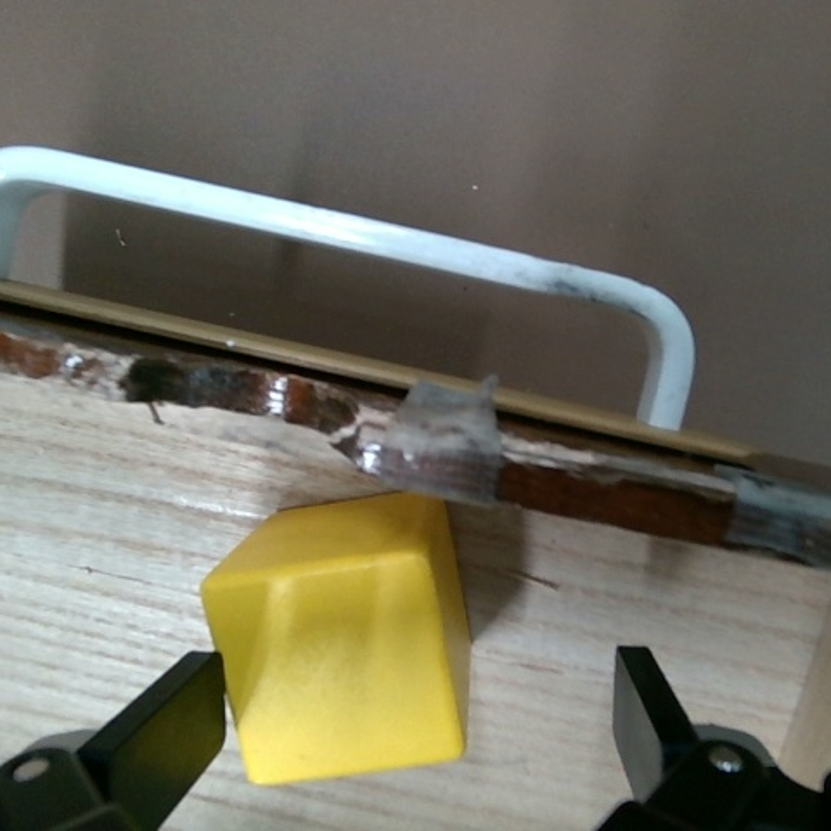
The sideways correction needed to align the end effector with the yellow block @ column 334, row 610 is 0.017 metres to the left.
Measured against the claw, the white bar handle @ column 4, row 180 lies left.
The camera is separated from the white bar handle @ column 4, row 180 by 0.144 metres.
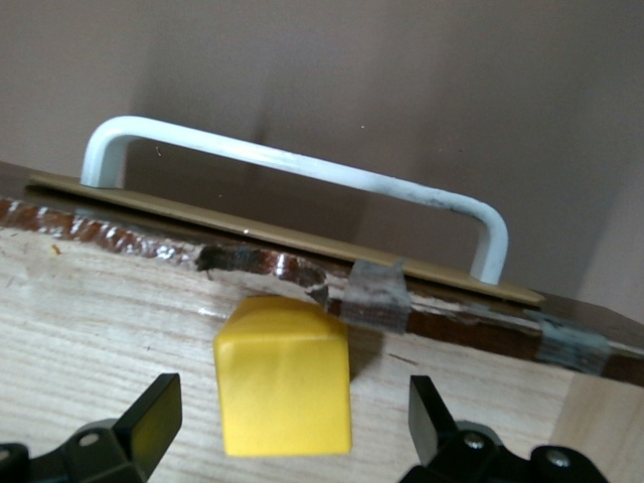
The sideways correction needed to align the end effector with the white bar handle @ column 111, row 138 is 0.071 metres to the left.
The camera is separated from the yellow block @ column 280, row 349 by 0.141 metres.
